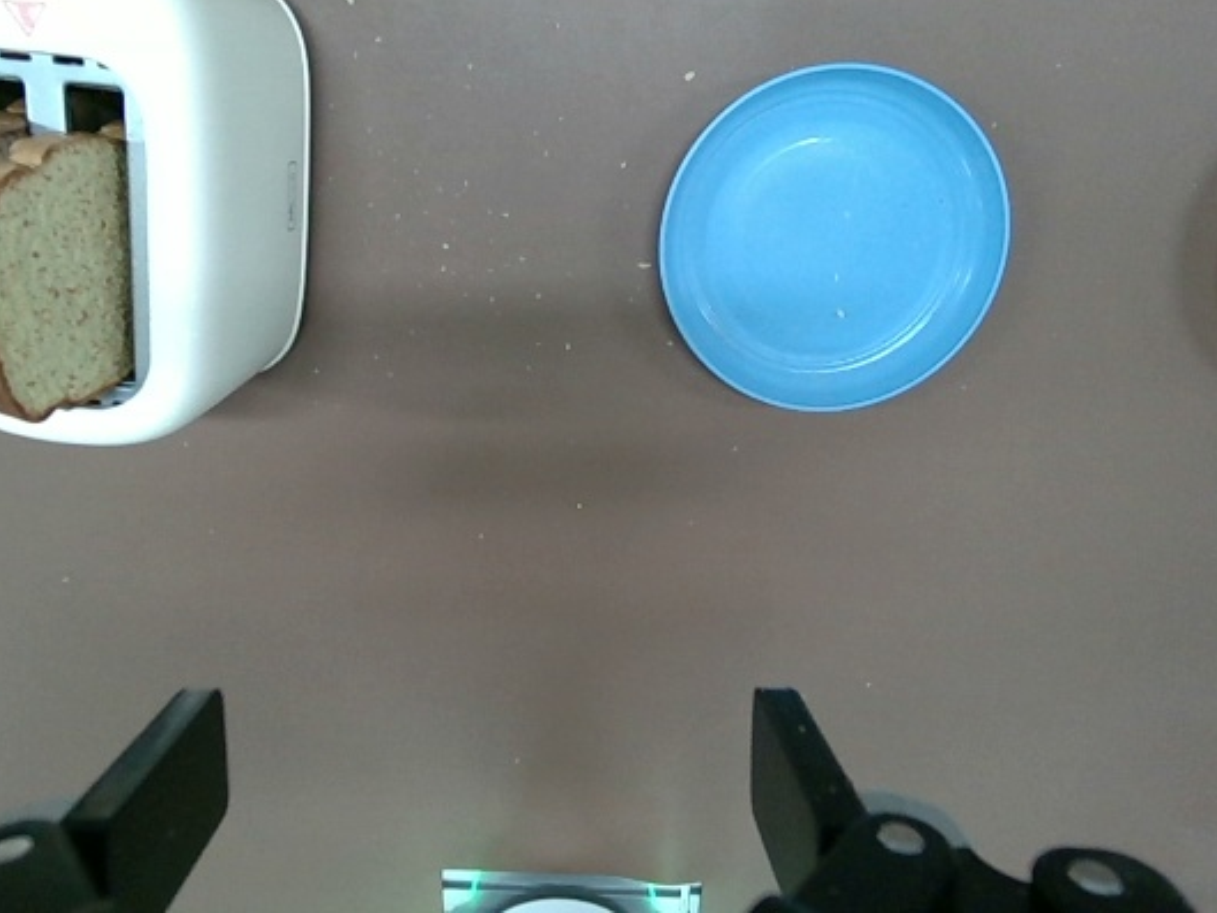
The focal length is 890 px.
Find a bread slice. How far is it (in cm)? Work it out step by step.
Pixel: (31, 251)
Edge pixels: (29, 138), (40, 418)
Apparent size = √((40 - 29)² + (418 - 138)²) = 280 px
Real size ≈ 10.8 cm
Distance = focal length × real size / apparent size = 890 × 10.8 / 280 = 34.3 cm
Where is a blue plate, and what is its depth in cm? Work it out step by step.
Pixel: (833, 240)
Edge pixels: (661, 238), (1008, 238)
Apparent size = 1008 - 661 = 347 px
Real size ≈ 19.8 cm
Distance = focal length × real size / apparent size = 890 × 19.8 / 347 = 50.8 cm
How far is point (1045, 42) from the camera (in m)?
0.492
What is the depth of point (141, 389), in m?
0.393
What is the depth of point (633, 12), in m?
0.493
